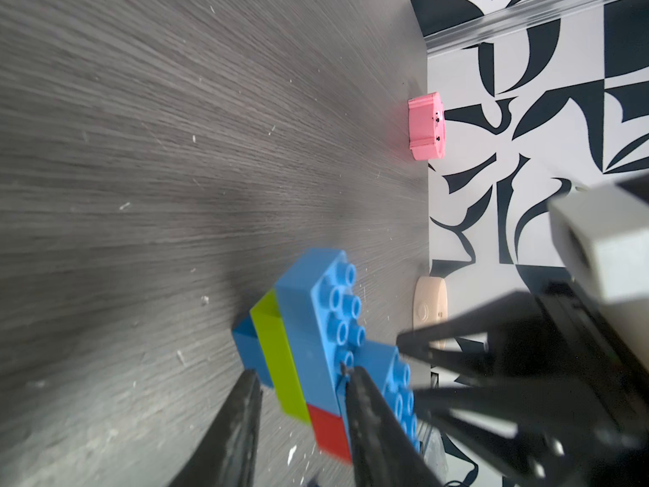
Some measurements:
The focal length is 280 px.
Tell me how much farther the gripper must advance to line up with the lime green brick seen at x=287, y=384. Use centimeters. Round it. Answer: 2 cm forward.
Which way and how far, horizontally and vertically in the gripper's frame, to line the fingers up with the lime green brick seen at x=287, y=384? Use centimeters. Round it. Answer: Move the gripper 1 cm left and 3 cm down.
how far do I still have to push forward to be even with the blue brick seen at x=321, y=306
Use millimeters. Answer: 19 mm in the pointing direction.
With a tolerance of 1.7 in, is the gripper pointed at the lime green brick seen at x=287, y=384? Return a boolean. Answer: True
